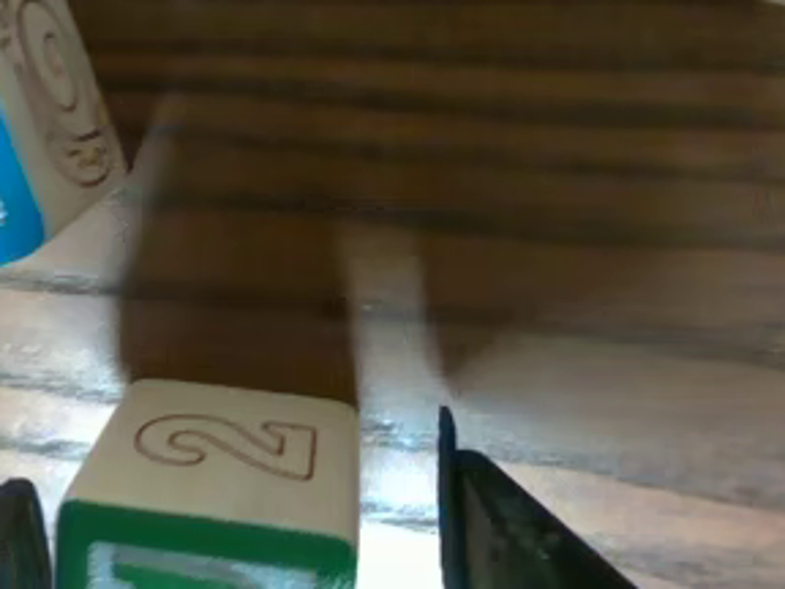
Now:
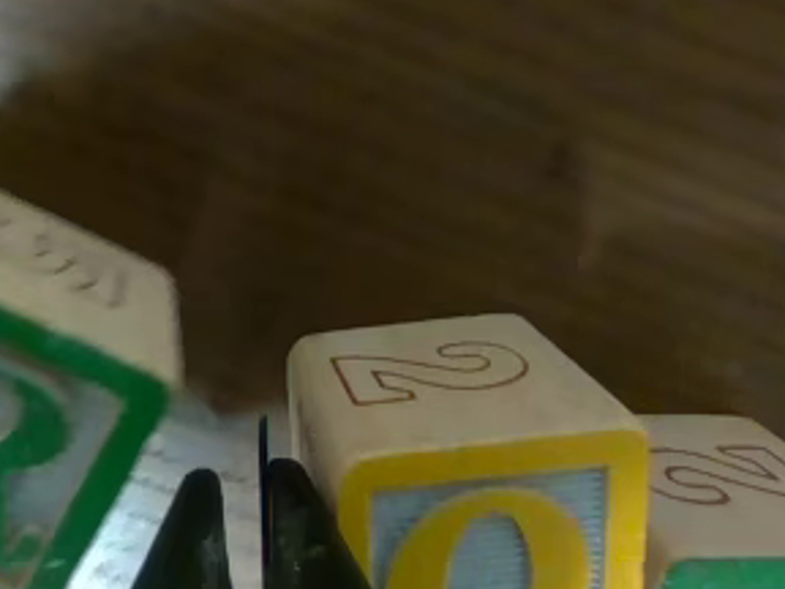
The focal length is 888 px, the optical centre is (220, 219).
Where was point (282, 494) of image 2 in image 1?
on the gripper
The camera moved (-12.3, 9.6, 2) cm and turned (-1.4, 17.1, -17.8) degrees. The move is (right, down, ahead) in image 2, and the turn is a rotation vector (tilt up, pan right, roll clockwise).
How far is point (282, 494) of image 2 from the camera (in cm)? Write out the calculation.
In image 1: it moves with the camera, so can't triangulate
Estimated depth ≈ 8.4 cm
